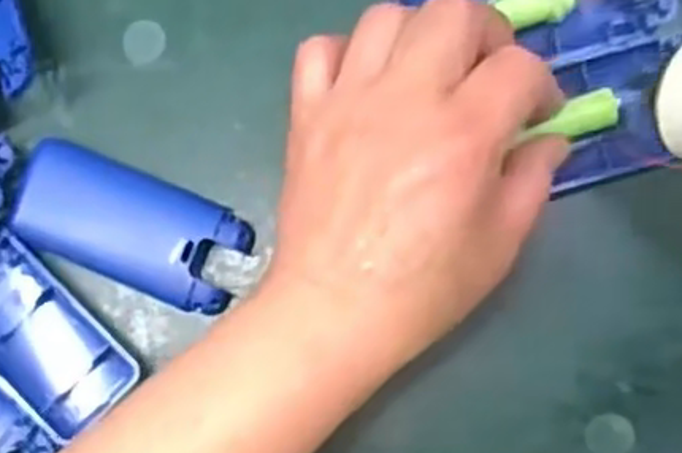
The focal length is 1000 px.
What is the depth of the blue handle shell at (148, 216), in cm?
39.7
